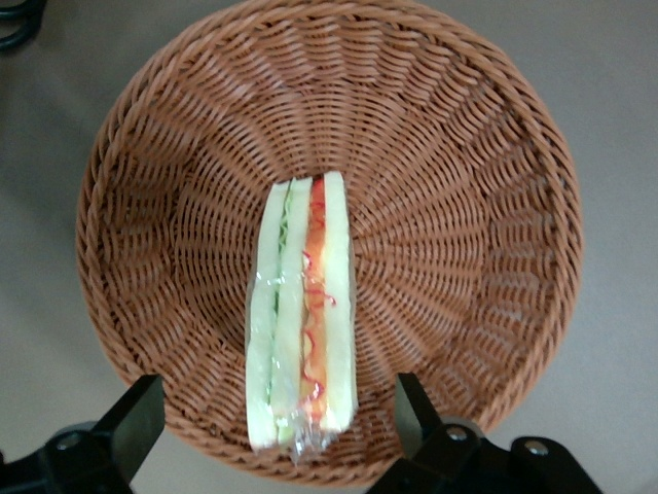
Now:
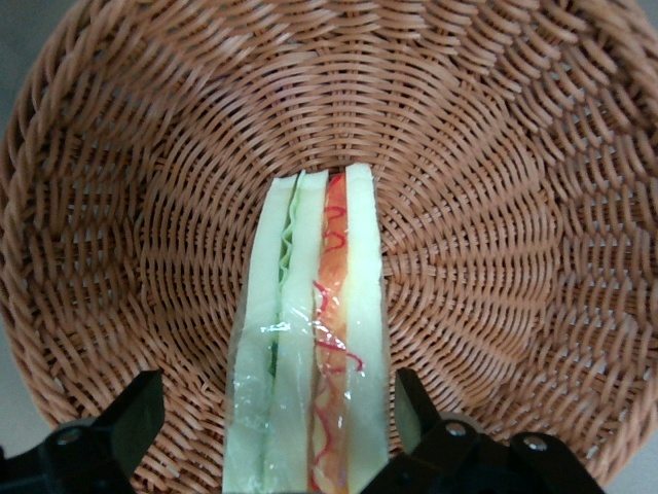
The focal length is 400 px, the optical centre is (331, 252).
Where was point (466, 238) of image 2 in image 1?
[415, 224]
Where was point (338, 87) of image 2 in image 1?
[318, 118]
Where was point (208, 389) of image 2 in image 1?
[226, 348]
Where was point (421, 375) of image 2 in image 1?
[388, 330]
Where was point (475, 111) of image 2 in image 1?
[418, 131]
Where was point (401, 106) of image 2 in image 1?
[363, 130]
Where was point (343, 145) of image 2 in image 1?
[323, 159]
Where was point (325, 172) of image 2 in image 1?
[310, 178]
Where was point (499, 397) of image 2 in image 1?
[450, 348]
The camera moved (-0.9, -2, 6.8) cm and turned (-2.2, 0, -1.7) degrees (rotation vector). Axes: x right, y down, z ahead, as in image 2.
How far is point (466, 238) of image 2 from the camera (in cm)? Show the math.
Match in image 1: (415, 224)
Lens distortion: small
With the camera's turn undone = (415, 224) rotated by (2.2, 0, 1.7) degrees = (416, 211)
Parallax in x = 416 - 466 = -50 px
Pixels from centre = 416 - 331 = 85 px
Depth = (focal length * move right - pixels from centre * move ahead) / parallax = (400 * (-0.9) - 85 * 6.8) / (-50) = (-360 - 578) / (-50) = -938 / (-50) = 18.8 cm
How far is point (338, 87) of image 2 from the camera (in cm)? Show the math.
Match in image 1: (318, 118)
Lens distortion: small
With the camera's turn undone = (318, 118) rotated by (2.2, 0, 1.7) degrees = (322, 100)
Parallax in x = 322 - 338 = -16 px
Pixels from centre = 322 - 331 = -9 px
Depth = (focal length * move right - pixels from centre * move ahead) / parallax = (400 * (-0.9) - (-9) * 6.8) / (-16) = (-360 - (-61.2)) / (-16) = -298.8 / (-16) = 18.7 cm
